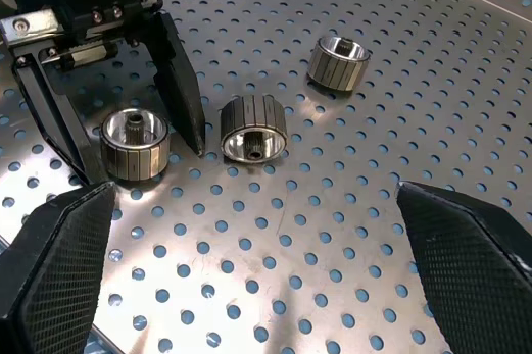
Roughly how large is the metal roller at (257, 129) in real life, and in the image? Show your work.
Actual span ≈ 3.3 cm
Endpoints: (221, 129), (285, 129)
Span in the image = 285 − 221 = 64 px
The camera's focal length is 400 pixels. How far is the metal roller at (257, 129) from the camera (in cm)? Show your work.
Distance from the camera = focal length × actual span ÷ span in the image = 400 × 3.3 ÷ 64 = 20.6 cm
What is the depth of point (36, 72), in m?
0.18
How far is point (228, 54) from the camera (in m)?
0.28
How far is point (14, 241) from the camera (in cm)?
6.9
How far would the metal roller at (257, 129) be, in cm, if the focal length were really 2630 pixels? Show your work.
Distance from the camera = focal length × actual span ÷ span in the image = 2630 × 3.3 ÷ 64 = 135.6 cm
